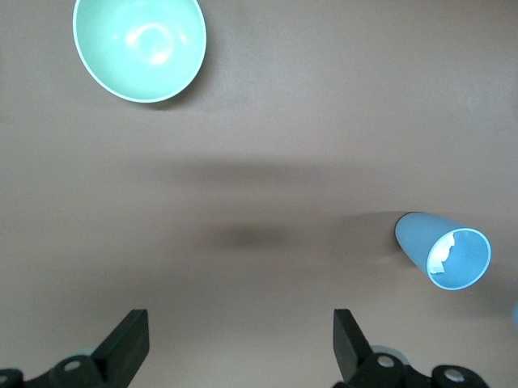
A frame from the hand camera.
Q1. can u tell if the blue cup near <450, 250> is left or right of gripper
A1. Right.

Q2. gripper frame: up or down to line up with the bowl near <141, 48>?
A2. Up.

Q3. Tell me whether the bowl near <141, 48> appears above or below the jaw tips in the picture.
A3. Above.

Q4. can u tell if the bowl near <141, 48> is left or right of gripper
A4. Left.

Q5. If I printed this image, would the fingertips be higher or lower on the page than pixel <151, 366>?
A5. Higher.

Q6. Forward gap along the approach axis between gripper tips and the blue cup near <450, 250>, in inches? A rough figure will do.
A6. 10 inches.

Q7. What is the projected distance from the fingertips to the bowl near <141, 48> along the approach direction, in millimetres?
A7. 218 millimetres.

